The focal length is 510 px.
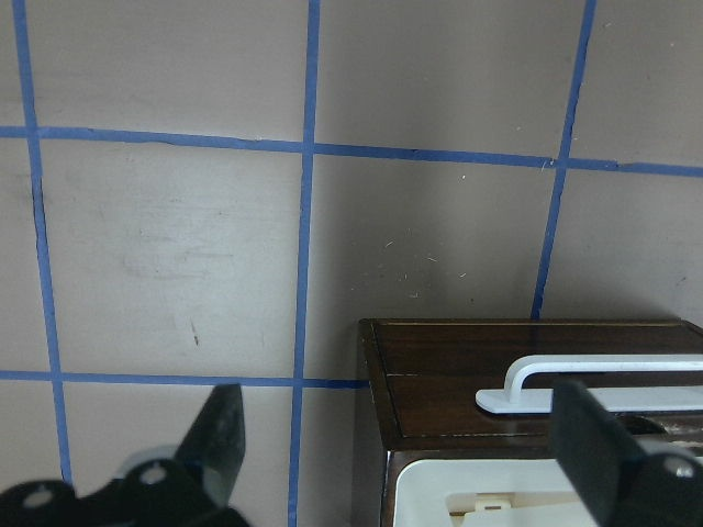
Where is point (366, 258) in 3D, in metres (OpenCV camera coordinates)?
(0.005, -0.003, 0.485)

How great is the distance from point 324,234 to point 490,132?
6.93 inches

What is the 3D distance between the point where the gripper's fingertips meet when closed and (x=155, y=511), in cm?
8.6

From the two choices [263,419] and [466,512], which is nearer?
[466,512]

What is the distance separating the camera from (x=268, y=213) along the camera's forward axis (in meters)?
0.467

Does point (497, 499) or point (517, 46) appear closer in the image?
point (497, 499)

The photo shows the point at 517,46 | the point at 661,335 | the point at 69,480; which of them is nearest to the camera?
the point at 517,46

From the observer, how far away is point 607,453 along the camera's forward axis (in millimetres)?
109

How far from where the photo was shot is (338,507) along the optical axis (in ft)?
1.825

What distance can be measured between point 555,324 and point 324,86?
1.029 feet

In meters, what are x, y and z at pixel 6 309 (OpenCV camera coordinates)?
(-0.328, 0.044, 0.473)

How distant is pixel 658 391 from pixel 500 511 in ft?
0.612

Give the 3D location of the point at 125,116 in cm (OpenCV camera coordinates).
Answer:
(-20.0, -12.3, 43.6)

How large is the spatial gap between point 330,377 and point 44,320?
0.899 feet

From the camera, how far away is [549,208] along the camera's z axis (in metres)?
0.485

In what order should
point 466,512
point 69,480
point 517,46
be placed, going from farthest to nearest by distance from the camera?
1. point 69,480
2. point 517,46
3. point 466,512

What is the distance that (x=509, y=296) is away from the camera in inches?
19.94

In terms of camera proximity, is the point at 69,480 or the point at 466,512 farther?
the point at 69,480

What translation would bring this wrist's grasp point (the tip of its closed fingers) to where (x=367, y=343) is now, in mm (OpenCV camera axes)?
(-5, 32, 289)

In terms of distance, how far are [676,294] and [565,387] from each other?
0.468m

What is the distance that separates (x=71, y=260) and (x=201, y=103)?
18.6cm

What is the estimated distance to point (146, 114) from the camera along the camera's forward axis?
1.433 feet

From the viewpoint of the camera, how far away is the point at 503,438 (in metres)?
0.331

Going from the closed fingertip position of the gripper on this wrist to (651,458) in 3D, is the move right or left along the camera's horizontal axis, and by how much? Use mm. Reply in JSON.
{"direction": "right", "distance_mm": 47}

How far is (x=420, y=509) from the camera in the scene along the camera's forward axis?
282mm

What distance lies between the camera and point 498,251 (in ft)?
1.616

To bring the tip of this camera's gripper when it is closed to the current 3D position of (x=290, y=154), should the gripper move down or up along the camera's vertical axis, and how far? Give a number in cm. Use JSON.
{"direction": "up", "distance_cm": 13.4}
